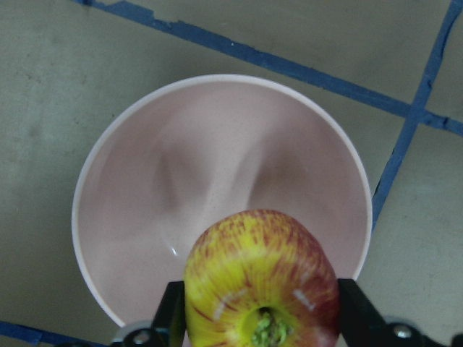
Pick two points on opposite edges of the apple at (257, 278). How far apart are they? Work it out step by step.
Physical span ≈ 6.3 cm
Opposite edges: (184, 278), (336, 278)
Apparent span = 336 - 184 = 152 px
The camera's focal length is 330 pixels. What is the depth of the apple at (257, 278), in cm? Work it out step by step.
Distance = focal length · physical span / apparent span = 330 · 6.3 / 152 = 13.7 cm
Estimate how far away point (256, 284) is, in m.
0.130
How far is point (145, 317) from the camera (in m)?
0.180
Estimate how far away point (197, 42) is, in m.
0.216
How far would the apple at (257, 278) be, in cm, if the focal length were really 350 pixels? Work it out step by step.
Distance = focal length · physical span / apparent span = 350 · 6.3 / 152 = 14.5 cm
